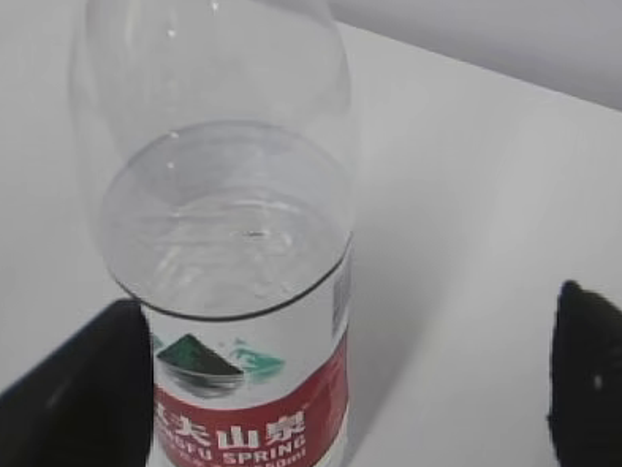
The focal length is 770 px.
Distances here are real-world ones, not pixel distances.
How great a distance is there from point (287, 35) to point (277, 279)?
0.302m

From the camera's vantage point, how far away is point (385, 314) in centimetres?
32.6

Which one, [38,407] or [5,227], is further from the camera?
[5,227]

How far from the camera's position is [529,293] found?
33.2 centimetres

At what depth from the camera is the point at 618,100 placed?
0.426 meters

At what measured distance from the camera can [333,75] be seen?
16.92 inches

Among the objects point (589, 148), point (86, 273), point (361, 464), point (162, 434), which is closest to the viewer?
point (162, 434)

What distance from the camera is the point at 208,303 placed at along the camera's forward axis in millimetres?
177

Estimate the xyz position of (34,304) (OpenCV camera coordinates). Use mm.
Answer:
(-113, 29, 332)

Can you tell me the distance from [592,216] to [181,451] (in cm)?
22.3

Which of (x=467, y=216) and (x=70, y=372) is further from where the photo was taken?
(x=467, y=216)

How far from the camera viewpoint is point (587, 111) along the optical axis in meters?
0.410

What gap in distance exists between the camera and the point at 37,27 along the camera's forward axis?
463mm

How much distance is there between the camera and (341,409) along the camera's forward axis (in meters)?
0.249

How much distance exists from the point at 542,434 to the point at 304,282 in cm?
14.9

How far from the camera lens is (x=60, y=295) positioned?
33.5 cm

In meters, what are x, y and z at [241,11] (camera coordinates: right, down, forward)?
(-0.042, -0.135, 0.468)

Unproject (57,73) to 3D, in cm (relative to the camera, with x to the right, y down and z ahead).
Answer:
(-13.9, -8.9, 43.4)

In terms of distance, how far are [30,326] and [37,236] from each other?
0.161 feet

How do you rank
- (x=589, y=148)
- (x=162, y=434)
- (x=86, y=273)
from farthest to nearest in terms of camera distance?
(x=589, y=148) > (x=86, y=273) > (x=162, y=434)

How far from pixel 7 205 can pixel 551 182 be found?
0.846 ft

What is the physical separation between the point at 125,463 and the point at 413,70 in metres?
0.358

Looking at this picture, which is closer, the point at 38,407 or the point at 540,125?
the point at 38,407
